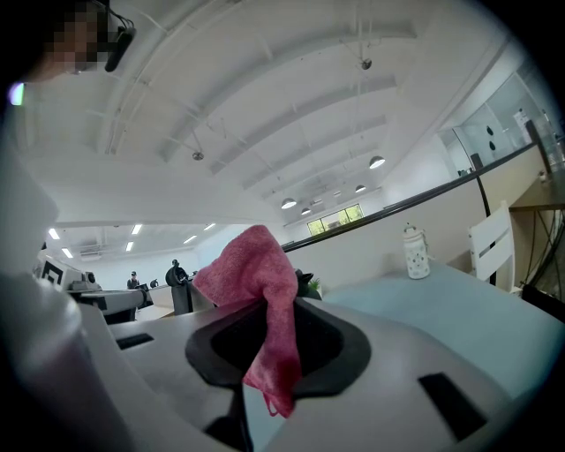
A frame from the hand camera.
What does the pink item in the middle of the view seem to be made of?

It seems to be made of soft, fluffy fabric, like towelling.

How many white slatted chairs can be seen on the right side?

There is one white slatted chair.

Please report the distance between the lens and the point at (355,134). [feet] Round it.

11

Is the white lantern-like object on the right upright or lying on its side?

Upright

